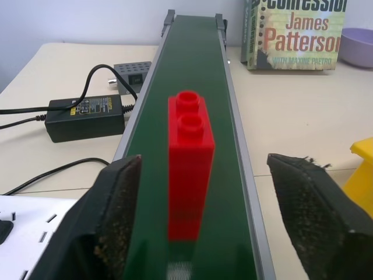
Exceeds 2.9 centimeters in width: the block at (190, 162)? no
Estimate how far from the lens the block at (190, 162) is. 8.6 centimeters
